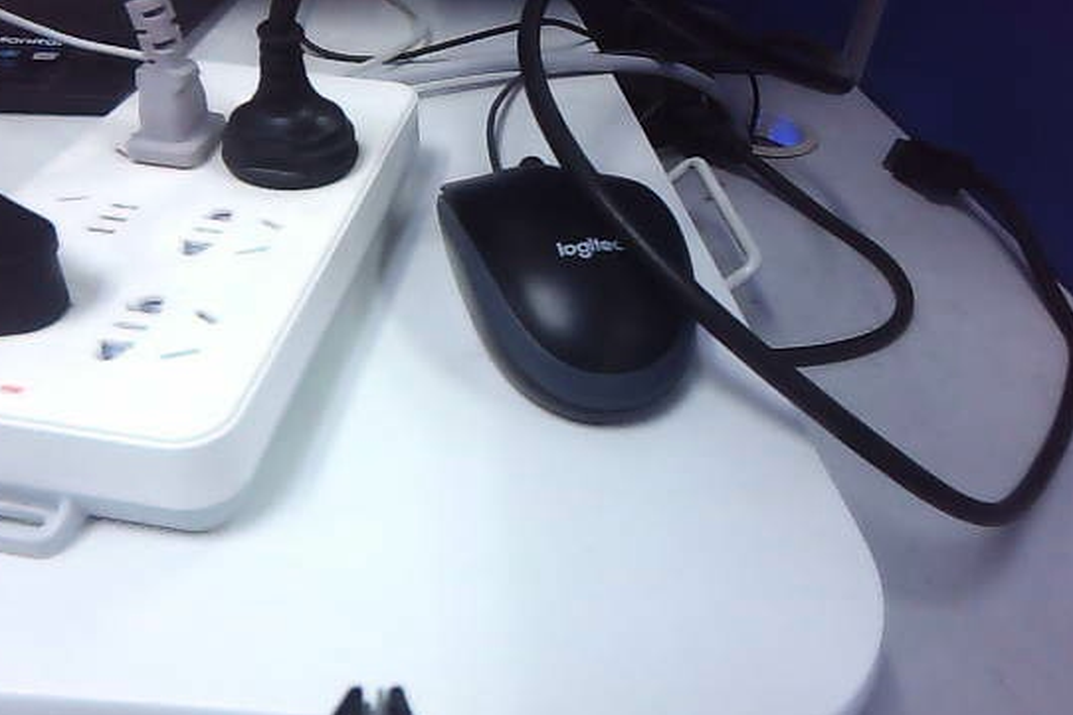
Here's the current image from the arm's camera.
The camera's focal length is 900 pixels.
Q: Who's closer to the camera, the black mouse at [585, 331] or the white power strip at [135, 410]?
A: The white power strip.
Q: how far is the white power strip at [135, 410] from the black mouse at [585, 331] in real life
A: 10 centimeters.
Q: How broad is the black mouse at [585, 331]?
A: 4 centimeters.
